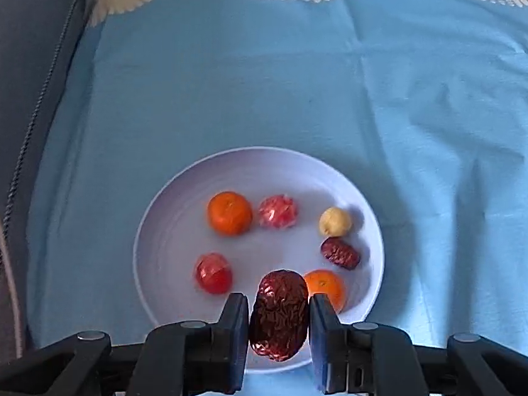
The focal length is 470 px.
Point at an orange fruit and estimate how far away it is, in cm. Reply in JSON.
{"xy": [229, 212], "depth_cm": 38.0}
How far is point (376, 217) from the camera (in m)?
0.406
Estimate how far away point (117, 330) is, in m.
0.342
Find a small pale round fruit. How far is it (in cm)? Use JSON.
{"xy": [334, 223], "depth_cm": 38.0}
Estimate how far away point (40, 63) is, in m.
0.444
